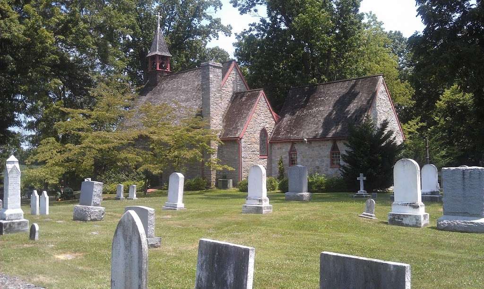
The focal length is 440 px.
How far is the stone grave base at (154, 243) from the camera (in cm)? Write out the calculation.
Endpoints: (147, 242), (161, 242)
Actual size ~ 31.3 cm
Apparent size = 161 - 147 = 14 px
Depth = focal length * actual size / apparent size = 440 * 31.3 / 14 = 983.7 cm
